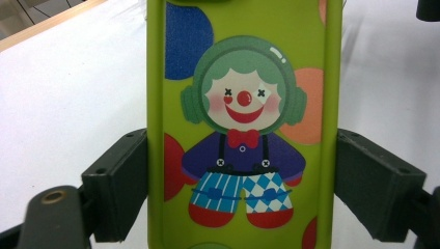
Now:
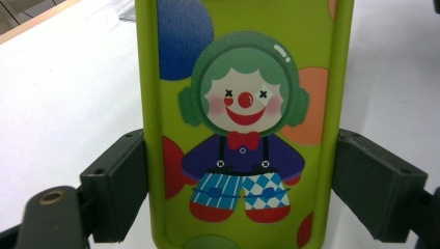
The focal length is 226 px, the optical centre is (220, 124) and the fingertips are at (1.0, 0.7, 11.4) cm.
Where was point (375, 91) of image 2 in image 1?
[380, 98]
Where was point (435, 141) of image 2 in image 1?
[434, 143]
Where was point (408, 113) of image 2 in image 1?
[410, 118]
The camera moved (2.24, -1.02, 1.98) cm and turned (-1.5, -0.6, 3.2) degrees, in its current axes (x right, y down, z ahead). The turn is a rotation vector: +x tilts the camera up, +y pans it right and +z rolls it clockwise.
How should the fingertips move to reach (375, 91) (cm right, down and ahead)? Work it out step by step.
In image 1: (380, 98)
Lens distortion: small
Without the rotation = (380, 98) rotated by (1.5, 0.6, -3.2) degrees = (382, 83)
Disparity in y = 83 - 91 = -8 px, too small to triangulate
Estimated depth ≈ 18.2 cm
Right of the camera = (x - centre x) * depth / focal length = (375 - 220) * 18.2 / 226 = 12.5 cm
Down from the camera = (y - centre y) * depth / focal length = (91 - 124) * 18.2 / 226 = -2.7 cm
From the fingertips = (right, down, depth) - fingertips = (12.5, -2.7, 18.2) - (1.0, 0.7, 11.4) = (11.5, -3.4, 6.8) cm
Would the fingertips close on that exact spot? no
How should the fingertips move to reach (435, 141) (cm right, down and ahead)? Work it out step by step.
In image 1: (434, 143)
Lens distortion: small
Without the rotation = (434, 143) rotated by (1.5, 0.6, -3.2) degrees = (439, 125)
Disparity in y = 125 - 141 = -16 px
Pixels from centre = 125 - 124 = 1 px
Depth = (focal length * move down - pixels from centre * move ahead) / disparity = (226 * (-1.02) - 1 * 1.98) / (-16) = (-230.52 - 1.98) / (-16) = -232.5 / (-16) = 14.5 cm
Right of the camera = (x - centre x) * depth / focal length = (435 - 220) * 14.5 / 226 = 13.8 cm
Down from the camera = (y - centre y) * depth / focal length = (141 - 124) * 14.5 / 226 = 1.1 cm
From the fingertips = (right, down, depth) - fingertips = (13.8, 1.1, 14.5) - (1.0, 0.7, 11.4) = (12.8, 0.4, 3.1) cm
Would the fingertips close on that exact spot? no
